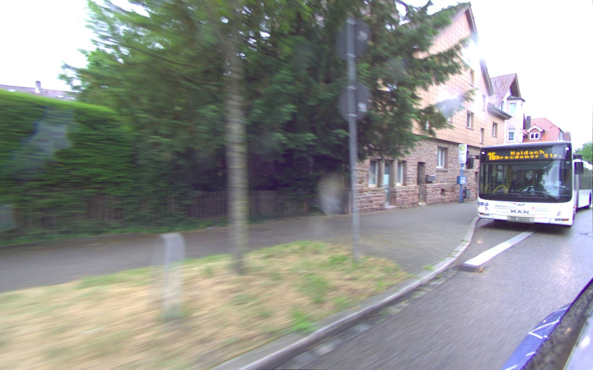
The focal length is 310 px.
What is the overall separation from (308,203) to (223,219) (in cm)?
316

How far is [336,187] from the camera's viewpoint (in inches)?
477

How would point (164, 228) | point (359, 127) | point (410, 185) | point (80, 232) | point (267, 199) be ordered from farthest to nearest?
point (410, 185) → point (267, 199) → point (359, 127) → point (164, 228) → point (80, 232)

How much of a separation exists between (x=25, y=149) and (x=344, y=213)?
29.6 feet

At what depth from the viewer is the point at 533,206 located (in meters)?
9.54

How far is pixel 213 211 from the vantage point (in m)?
7.52

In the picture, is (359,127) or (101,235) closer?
(101,235)

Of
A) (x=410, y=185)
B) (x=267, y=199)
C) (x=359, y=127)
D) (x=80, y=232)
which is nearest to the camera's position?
(x=80, y=232)

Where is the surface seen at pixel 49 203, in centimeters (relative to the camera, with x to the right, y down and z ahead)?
(-419, 37, 529)

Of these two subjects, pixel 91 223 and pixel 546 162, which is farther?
pixel 546 162

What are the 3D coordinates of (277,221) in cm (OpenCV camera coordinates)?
(-41, 107, 848)

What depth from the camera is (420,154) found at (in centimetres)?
1555

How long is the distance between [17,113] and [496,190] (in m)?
13.4

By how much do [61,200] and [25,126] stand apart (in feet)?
4.22

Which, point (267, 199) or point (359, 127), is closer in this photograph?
point (359, 127)

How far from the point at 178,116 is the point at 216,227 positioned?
2613 millimetres

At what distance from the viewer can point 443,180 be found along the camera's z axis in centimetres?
1785

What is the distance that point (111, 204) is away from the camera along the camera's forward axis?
6.00 metres

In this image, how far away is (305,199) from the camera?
9745 mm

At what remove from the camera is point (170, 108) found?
5.83 m

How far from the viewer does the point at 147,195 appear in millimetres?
6390

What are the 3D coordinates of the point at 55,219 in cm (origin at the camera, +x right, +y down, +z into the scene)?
(-415, 65, 536)

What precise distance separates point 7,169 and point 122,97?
2.73 meters
